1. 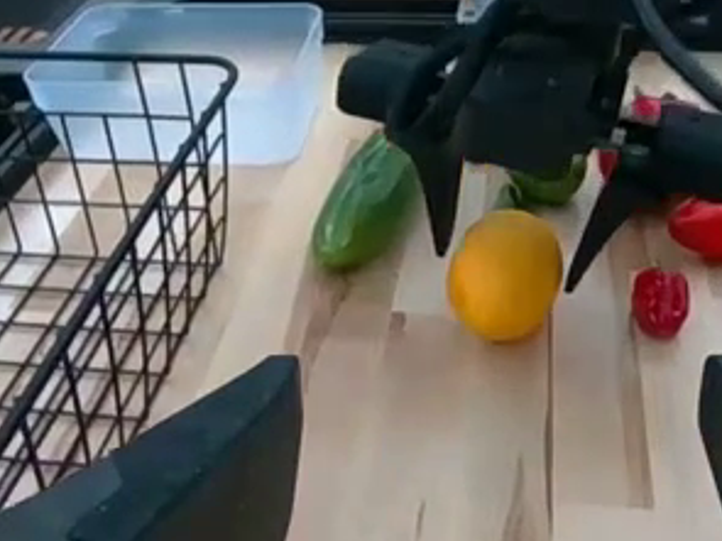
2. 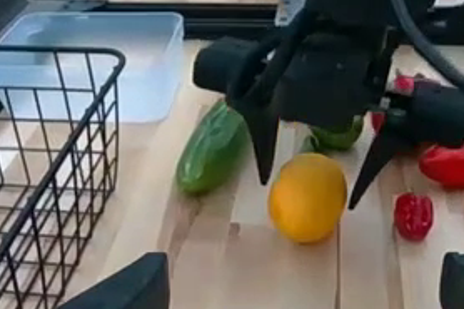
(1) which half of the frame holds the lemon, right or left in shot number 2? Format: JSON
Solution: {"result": "right"}
